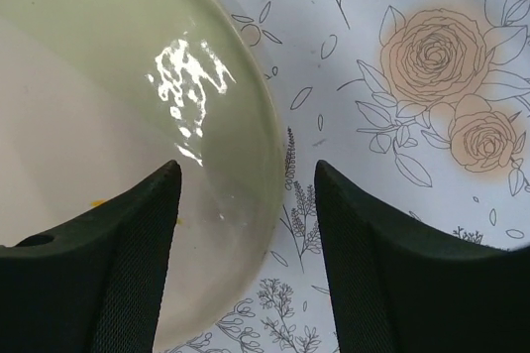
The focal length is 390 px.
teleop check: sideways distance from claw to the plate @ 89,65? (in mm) 74 mm left.
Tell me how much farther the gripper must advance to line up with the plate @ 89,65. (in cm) 5.4 cm.
